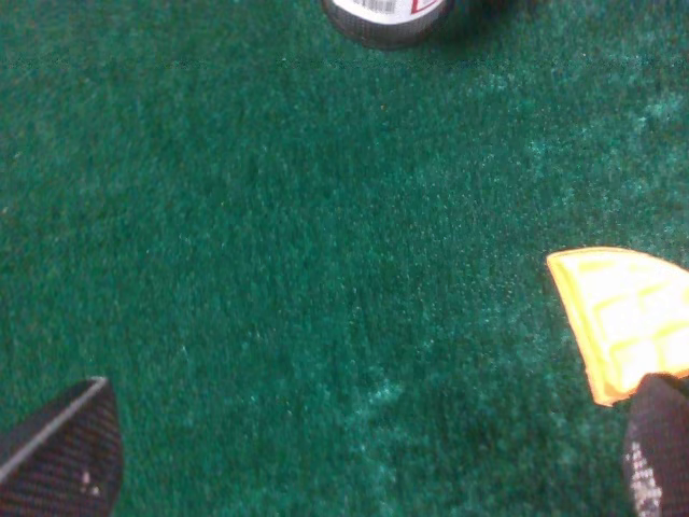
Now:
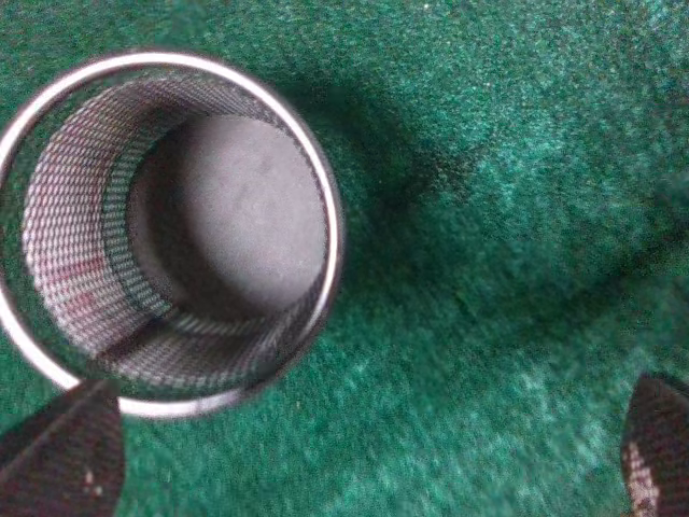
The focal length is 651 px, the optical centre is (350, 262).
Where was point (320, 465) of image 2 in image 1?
[380, 150]
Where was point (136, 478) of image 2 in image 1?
[260, 114]
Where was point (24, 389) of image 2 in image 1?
[215, 32]
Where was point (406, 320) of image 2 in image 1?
[469, 79]
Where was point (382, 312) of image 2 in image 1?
[456, 69]
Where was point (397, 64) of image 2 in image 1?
out of view
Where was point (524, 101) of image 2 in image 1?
out of view
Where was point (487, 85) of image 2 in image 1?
out of view
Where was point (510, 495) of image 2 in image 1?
on the gripper
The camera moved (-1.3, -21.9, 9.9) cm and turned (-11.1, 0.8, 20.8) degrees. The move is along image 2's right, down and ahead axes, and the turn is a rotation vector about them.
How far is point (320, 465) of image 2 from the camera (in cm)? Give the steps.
Same point in image 1: (380, 150)
Lens distortion: small
Without the rotation = (380, 150) rotated by (11.1, -0.8, -20.8) degrees = (305, 15)
Parallax in y = 15 - 465 = -450 px
Pixels from centre = 15 - 262 = -247 px
Depth = (focal length * move down - pixels from centre * move ahead) / parallax = (651 * (-21.9) - (-247) * 9.9) / (-450) = (-14256.9 - (-2445.3)) / (-450) = -11811.6 / (-450) = 26.2 cm
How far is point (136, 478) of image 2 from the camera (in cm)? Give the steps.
Same point in image 1: (260, 114)
Lens distortion: small
Without the rotation = (260, 114) rotated by (11.1, -0.8, -20.8) degrees = (172, 23)
Parallax in y = 23 - 478 = -455 px
Pixels from centre = 23 - 262 = -239 px
Depth = (focal length * move down - pixels from centre * move ahead) / parallax = (651 * (-21.9) - (-239) * 9.9) / (-455) = (-14256.9 - (-2366.1)) / (-455) = -11890.8 / (-455) = 26.1 cm
